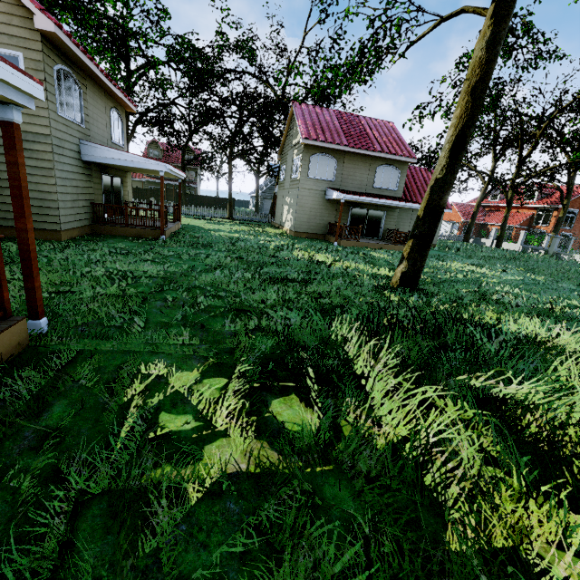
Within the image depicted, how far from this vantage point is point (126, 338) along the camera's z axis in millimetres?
4250

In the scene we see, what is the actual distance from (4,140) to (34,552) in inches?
163

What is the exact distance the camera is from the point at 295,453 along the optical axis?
2.48 m

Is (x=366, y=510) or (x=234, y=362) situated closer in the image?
(x=366, y=510)

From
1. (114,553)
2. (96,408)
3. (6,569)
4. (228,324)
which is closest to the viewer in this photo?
(6,569)

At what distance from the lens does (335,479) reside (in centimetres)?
242

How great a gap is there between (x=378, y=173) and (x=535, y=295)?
13949mm

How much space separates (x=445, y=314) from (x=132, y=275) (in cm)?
776

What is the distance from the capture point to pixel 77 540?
1.80m

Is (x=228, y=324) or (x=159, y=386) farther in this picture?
(x=228, y=324)

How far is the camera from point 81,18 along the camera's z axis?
17516 mm

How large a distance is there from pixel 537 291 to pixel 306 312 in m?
10.6

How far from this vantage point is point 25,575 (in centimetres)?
156

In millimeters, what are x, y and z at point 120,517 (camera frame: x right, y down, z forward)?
(-1146, 1537, 1955)

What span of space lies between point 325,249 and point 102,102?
12203 mm

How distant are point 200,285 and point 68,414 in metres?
4.48

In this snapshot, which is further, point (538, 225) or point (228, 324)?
point (538, 225)

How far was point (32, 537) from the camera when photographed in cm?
170

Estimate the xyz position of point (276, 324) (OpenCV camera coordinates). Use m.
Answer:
(-0.23, 0.61, 5.11)

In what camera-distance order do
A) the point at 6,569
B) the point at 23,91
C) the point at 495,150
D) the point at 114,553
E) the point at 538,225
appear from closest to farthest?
the point at 6,569 → the point at 114,553 → the point at 23,91 → the point at 495,150 → the point at 538,225

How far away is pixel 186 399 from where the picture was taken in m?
3.15

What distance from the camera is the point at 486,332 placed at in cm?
530

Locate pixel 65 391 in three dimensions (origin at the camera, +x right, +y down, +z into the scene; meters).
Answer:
(-2.35, 1.07, 3.04)
